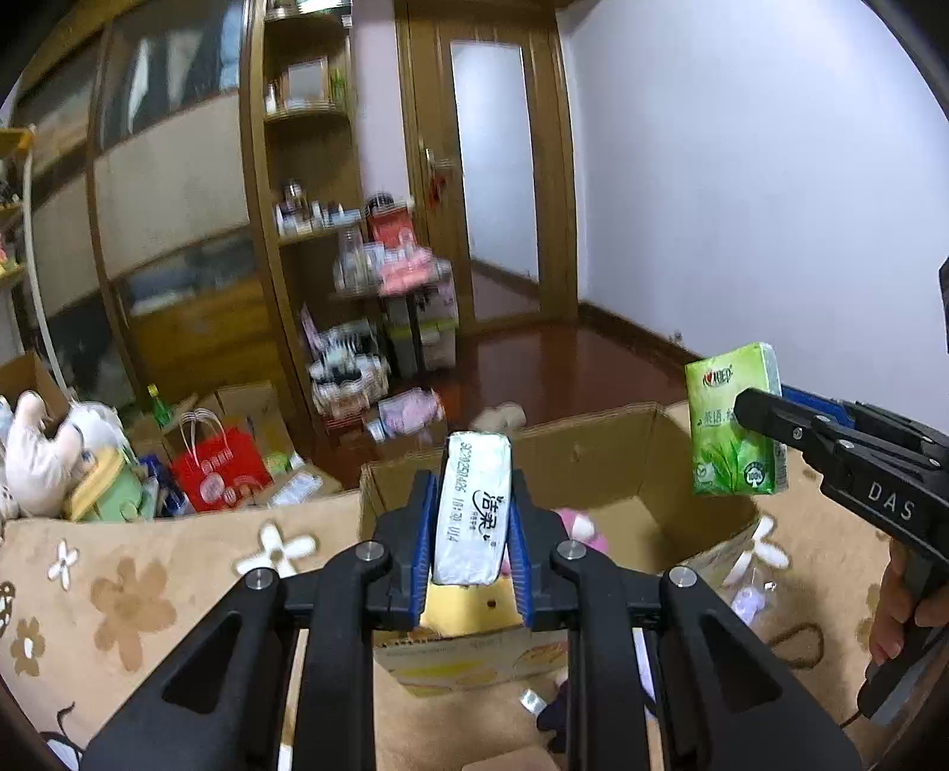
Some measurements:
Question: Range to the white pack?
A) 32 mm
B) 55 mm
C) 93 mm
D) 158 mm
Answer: C

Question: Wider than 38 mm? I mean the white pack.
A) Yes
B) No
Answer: B

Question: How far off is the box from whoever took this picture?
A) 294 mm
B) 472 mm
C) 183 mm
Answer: A

